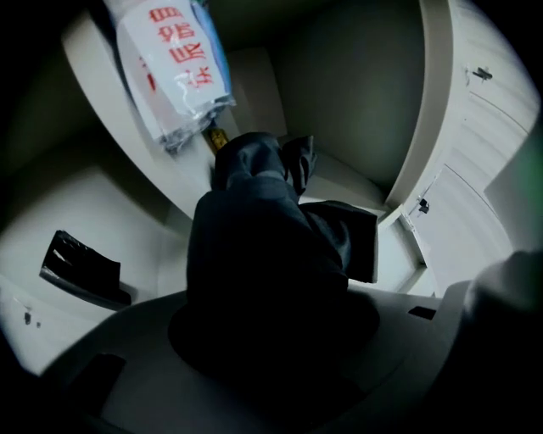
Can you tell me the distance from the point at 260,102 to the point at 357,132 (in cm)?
29.1

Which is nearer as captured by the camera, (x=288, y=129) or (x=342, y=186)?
(x=342, y=186)

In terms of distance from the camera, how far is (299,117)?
27.9 cm

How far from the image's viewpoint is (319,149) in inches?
11.37

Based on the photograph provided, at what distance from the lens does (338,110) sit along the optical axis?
160mm

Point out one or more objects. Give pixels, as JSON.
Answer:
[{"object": "white packet", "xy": [174, 67]}, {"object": "open locker", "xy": [357, 101]}, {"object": "dark folded umbrella", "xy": [254, 253]}]

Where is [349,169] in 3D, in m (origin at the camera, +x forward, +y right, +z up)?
(0.222, 0.152, 0.091)

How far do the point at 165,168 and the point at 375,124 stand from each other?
22.4 cm

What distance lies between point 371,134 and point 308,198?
0.137 metres

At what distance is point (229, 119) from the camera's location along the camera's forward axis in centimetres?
30.1

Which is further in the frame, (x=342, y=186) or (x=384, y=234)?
(x=342, y=186)

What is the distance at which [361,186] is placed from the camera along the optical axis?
190 mm

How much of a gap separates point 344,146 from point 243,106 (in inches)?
11.41

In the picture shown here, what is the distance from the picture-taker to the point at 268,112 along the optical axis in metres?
0.323

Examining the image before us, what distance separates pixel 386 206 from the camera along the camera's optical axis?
0.156m

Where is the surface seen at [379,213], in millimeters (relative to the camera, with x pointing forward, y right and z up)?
(153, 154, 4)

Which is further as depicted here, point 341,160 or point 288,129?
point 288,129

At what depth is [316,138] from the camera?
0.273 meters
